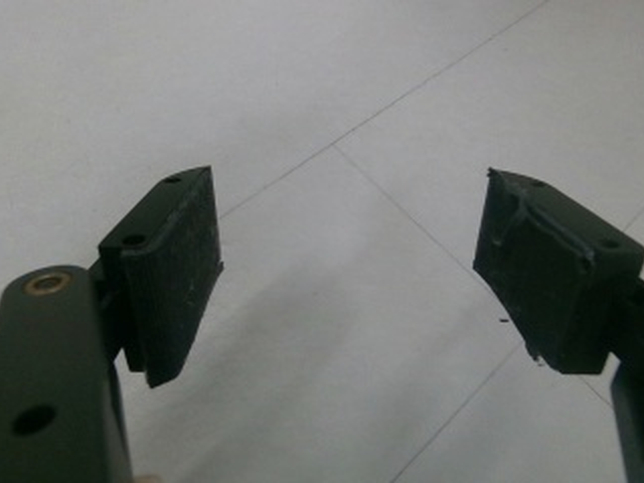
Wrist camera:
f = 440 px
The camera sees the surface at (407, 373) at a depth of 13 cm.
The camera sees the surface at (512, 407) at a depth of 12 cm.
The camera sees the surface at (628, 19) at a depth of 20 cm.
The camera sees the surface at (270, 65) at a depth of 18 cm.
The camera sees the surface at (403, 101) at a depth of 17 cm.
